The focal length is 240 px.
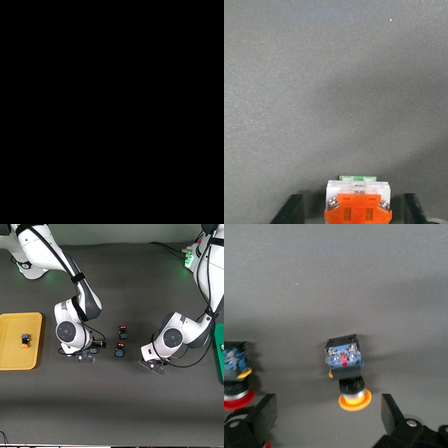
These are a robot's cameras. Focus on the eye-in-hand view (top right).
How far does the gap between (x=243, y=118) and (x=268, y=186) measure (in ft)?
0.153

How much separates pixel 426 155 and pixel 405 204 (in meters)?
0.035

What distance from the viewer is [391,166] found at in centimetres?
15.5

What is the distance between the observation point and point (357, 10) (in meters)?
0.148

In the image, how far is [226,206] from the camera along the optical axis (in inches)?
6.47

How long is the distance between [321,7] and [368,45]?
36 mm

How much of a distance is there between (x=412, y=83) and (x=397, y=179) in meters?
0.063

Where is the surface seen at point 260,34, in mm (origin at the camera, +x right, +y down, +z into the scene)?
(-44, -46, 154)

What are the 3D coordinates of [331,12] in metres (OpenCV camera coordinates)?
(-0.002, -0.060, 0.150)

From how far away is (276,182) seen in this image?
161 mm

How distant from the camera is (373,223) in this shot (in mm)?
129

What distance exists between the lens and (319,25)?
0.151 m

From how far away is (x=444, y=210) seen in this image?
0.155 m

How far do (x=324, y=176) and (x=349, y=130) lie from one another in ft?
0.113

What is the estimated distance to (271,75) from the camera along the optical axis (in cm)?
15.5

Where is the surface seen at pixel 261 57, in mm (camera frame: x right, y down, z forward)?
(-44, -33, 155)

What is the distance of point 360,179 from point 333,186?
21 millimetres

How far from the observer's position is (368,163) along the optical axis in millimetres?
156
